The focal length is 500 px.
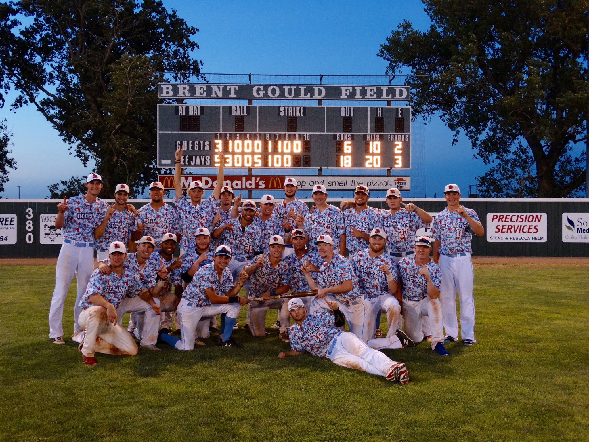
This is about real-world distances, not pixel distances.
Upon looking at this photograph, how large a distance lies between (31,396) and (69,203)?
2.92m

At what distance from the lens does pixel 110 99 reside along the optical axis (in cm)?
2709

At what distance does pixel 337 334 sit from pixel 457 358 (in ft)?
5.01

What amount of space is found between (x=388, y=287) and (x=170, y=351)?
302 centimetres

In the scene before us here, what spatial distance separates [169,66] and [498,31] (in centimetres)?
2016

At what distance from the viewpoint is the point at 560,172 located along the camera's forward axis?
102ft

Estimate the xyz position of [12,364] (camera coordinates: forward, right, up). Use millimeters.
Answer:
(5973, -3359, -1709)

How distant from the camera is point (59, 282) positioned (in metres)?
6.89

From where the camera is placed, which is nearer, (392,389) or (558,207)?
(392,389)

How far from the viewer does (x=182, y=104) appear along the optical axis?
58.0 feet

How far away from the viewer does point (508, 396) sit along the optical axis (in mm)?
4820

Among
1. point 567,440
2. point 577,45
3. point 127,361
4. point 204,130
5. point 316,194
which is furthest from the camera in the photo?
point 577,45

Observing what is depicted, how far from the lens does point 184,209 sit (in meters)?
7.95

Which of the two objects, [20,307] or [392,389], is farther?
[20,307]

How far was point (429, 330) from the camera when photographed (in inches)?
284

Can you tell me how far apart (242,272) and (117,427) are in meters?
3.00

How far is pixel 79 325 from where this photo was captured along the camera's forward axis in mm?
6625

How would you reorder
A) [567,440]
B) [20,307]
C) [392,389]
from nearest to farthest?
[567,440] < [392,389] < [20,307]

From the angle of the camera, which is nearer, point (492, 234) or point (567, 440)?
point (567, 440)

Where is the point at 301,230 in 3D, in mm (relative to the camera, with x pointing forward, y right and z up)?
(7242, 98, -139)

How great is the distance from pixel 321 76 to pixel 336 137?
8.40 feet

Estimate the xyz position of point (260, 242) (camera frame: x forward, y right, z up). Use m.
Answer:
(8.03, -0.55, -0.34)

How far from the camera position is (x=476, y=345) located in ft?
22.1
